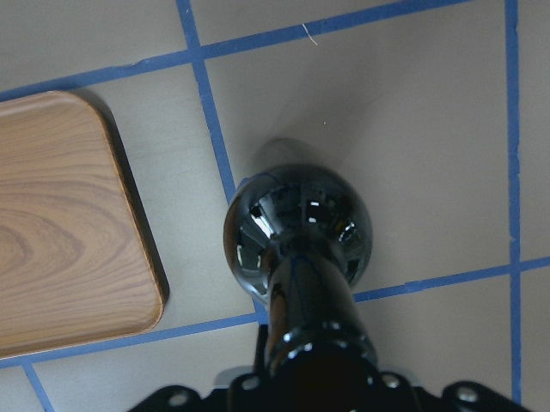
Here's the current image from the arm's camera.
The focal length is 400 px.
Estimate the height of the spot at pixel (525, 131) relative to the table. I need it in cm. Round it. 0 cm.
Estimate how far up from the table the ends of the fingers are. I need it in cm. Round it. 19 cm.
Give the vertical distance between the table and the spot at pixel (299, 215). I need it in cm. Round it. 13 cm.
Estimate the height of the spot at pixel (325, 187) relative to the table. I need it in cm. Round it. 11 cm.
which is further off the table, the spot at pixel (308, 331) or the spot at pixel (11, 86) The spot at pixel (308, 331).
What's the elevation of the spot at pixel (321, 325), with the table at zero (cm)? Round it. 22 cm.
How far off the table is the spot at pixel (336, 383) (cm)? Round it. 24 cm.
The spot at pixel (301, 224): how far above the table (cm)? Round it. 13 cm.
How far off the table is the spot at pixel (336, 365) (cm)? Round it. 23 cm.
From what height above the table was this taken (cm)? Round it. 32 cm.
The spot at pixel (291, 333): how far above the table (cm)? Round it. 22 cm.
